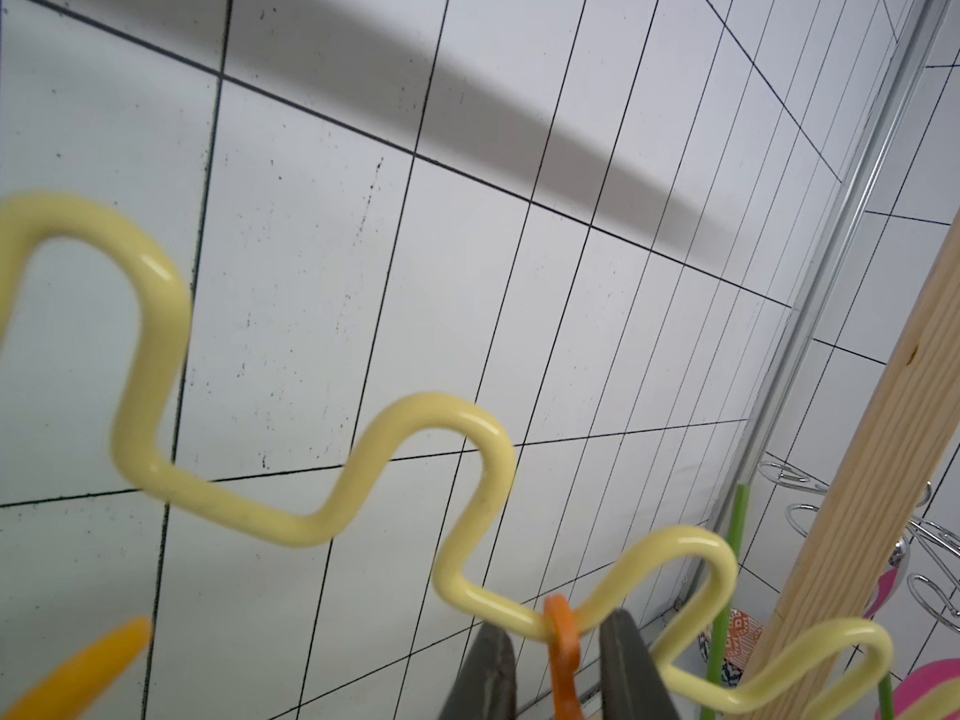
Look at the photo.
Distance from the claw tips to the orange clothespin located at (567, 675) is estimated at 0.4 in.
